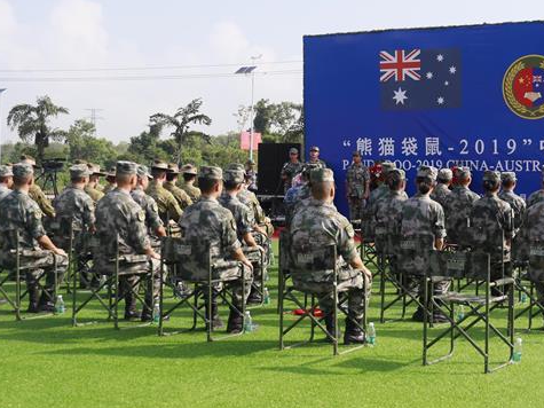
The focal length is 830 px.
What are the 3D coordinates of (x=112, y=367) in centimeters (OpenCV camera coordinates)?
(-125, 129, 679)

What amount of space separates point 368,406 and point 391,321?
11.5ft

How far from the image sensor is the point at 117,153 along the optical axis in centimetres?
6151

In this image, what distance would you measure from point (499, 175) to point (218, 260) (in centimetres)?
387

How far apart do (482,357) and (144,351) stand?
9.58 feet

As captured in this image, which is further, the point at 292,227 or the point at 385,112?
the point at 385,112

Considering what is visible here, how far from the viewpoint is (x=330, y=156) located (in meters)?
21.4

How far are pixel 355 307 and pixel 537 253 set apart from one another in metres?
1.87

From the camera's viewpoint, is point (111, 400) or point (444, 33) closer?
point (111, 400)

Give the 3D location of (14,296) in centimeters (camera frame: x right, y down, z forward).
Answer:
(-326, 116, 1103)

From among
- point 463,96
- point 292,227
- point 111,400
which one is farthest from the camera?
point 463,96

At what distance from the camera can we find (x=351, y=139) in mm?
21032

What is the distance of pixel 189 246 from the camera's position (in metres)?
8.05

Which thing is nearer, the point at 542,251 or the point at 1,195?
the point at 542,251

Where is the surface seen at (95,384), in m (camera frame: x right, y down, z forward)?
(-1.26, 1.30, 6.23)

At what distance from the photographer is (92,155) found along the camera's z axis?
56.2 m

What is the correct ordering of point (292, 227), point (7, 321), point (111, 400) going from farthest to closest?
point (7, 321) → point (292, 227) → point (111, 400)

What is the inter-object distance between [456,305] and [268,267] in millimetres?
3306

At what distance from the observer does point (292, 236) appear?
7.32 metres

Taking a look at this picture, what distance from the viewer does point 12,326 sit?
871 cm

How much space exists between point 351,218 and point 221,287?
1214 centimetres

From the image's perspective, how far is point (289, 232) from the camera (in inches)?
289

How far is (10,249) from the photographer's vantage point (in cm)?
928
